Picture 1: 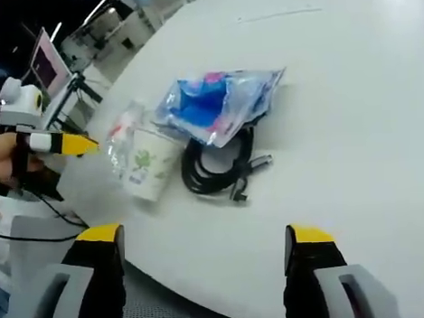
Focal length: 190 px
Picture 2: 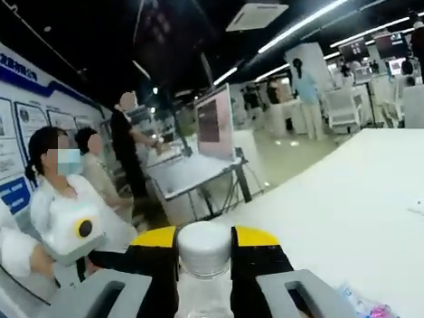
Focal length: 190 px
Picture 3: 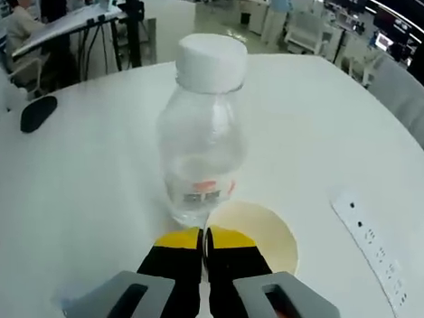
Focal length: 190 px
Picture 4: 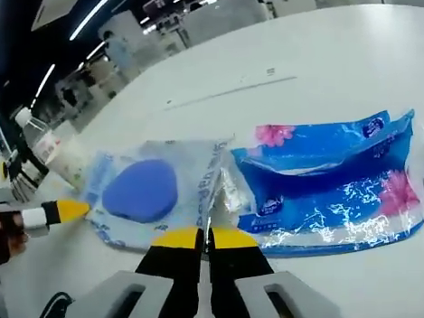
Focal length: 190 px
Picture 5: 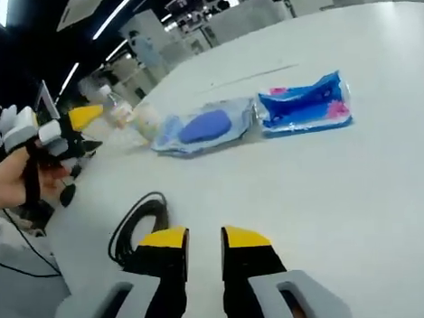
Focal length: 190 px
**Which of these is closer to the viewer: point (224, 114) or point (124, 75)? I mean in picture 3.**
point (224, 114)

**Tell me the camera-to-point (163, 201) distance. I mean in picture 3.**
210 mm

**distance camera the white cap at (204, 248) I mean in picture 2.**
90 mm

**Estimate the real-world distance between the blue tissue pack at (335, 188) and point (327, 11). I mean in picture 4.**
690 mm

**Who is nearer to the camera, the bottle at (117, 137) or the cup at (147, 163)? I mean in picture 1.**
the cup

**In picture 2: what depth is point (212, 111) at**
684 mm

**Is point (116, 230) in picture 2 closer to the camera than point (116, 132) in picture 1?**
no

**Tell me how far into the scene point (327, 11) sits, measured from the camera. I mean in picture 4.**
420 mm

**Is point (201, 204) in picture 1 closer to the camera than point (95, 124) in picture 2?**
yes

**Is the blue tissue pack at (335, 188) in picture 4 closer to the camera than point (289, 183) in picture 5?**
yes

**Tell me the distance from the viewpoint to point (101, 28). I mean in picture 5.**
3325 mm

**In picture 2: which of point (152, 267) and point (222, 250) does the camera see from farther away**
point (222, 250)

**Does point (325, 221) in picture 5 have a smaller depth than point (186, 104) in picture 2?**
yes

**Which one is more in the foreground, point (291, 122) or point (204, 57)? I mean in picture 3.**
point (204, 57)

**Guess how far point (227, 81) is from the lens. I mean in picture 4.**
306 mm

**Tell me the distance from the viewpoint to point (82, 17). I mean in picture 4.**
2626 mm

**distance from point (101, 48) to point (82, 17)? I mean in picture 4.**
979 mm

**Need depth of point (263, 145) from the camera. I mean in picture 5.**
248 mm

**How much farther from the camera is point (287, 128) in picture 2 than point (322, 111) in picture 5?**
4425 mm

